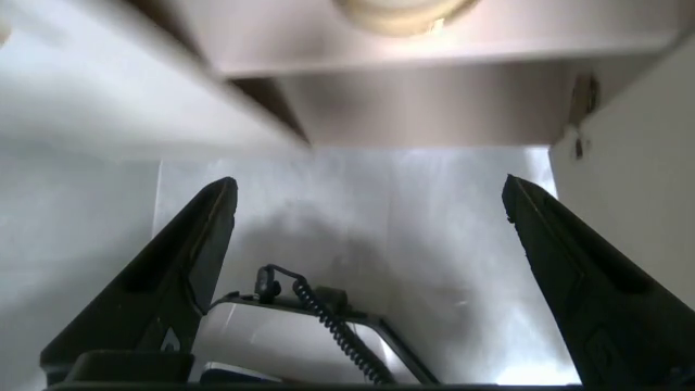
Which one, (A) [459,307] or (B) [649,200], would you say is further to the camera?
(A) [459,307]

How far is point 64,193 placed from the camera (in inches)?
25.23

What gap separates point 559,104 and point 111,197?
2.762 ft

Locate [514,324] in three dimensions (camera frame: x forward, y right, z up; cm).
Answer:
(62.8, 30.1, -23.1)

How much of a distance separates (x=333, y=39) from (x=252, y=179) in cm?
51.6

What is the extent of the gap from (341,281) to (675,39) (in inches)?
23.63

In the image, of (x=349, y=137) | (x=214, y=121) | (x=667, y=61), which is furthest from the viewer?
(x=349, y=137)

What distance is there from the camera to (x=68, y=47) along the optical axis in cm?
22.8

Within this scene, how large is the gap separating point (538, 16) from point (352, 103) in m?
0.360

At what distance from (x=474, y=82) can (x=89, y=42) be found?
1.671 feet

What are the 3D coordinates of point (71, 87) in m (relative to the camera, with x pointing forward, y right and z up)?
(0.298, -0.234, 0.092)

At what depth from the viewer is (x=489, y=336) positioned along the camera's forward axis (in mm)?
635

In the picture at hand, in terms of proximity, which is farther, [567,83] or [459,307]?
[459,307]

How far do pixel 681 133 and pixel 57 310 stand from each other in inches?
35.59

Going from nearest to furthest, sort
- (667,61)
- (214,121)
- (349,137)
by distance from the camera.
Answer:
(667,61)
(214,121)
(349,137)

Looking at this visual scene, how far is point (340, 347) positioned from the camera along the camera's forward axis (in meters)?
0.465

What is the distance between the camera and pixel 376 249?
0.707 meters

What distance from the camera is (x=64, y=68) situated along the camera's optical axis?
0.859 ft

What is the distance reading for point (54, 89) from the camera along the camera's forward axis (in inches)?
12.01

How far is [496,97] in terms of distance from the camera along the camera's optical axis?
55.5cm

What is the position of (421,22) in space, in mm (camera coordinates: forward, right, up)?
(289, 63, 142)

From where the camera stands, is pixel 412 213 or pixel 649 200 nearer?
pixel 649 200

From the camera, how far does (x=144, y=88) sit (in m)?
0.295
